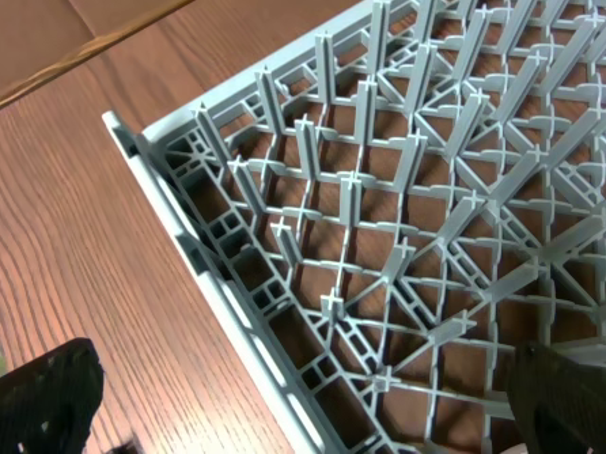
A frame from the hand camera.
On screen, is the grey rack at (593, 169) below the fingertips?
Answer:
no
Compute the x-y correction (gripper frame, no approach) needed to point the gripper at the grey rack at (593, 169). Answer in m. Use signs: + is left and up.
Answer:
[-0.234, -0.052]
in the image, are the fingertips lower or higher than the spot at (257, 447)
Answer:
higher
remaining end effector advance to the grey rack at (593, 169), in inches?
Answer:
10.2
